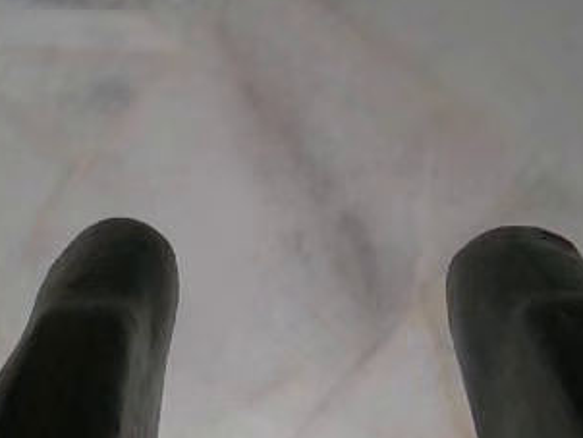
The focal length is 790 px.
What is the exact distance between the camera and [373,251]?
2.075 ft

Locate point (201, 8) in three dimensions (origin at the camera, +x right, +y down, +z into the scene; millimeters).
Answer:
(-76, -177, 667)

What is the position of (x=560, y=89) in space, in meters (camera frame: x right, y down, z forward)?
(0.201, -0.097, 0.607)

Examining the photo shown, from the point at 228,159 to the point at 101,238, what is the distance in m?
0.568

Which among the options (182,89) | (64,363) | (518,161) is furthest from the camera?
(182,89)

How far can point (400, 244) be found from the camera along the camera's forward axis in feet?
2.060

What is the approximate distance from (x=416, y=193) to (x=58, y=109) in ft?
1.043

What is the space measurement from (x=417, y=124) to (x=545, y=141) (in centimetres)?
9.6

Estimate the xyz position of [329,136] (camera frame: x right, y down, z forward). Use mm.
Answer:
(29, -66, 642)

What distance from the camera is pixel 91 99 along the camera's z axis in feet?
2.252

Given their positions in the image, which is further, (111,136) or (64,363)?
(111,136)

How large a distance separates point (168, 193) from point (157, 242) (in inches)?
22.75

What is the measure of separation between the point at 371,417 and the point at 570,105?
0.283 metres

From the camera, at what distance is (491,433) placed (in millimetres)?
86

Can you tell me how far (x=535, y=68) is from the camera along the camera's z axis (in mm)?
611

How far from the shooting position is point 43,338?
7.1cm

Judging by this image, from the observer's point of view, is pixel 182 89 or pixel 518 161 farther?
pixel 182 89

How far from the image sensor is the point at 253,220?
0.653 metres

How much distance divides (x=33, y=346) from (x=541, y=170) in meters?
0.579

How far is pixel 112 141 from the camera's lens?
2.236ft

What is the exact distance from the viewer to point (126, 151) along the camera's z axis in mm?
679

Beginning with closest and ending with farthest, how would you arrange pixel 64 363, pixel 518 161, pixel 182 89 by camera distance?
pixel 64 363 < pixel 518 161 < pixel 182 89

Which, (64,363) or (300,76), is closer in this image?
(64,363)
